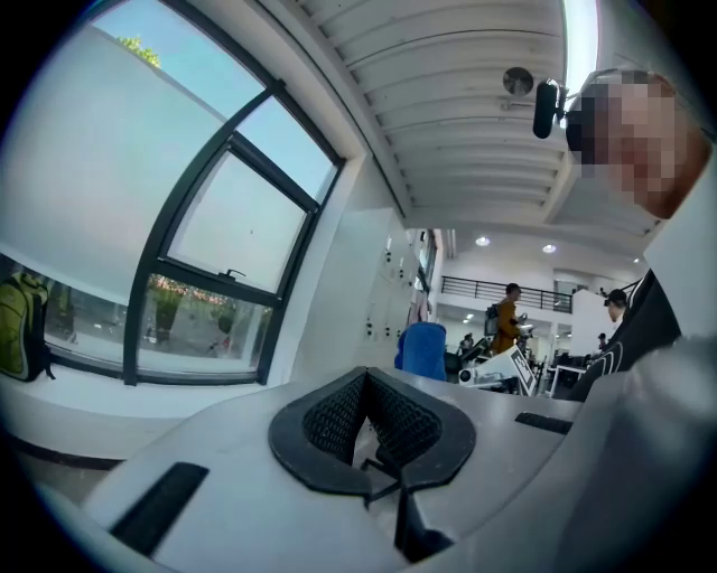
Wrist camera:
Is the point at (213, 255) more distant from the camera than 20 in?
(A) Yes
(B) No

A

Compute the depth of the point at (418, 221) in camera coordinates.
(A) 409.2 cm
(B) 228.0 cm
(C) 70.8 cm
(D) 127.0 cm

B

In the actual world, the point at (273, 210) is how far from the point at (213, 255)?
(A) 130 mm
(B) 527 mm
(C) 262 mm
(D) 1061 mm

B

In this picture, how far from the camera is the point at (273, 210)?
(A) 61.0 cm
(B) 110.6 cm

B

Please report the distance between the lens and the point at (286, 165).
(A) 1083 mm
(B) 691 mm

A

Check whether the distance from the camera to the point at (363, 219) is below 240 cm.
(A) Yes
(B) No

A

